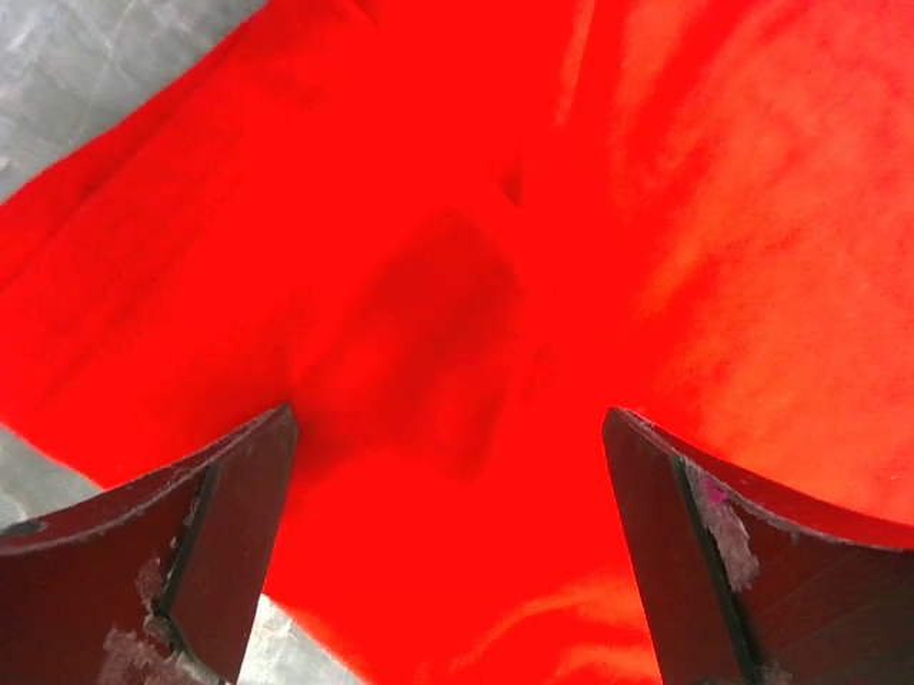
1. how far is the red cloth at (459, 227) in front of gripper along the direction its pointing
5 centimeters.
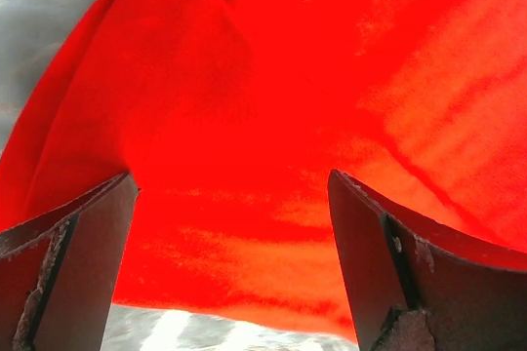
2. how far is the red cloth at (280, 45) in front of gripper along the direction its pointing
4 centimeters.
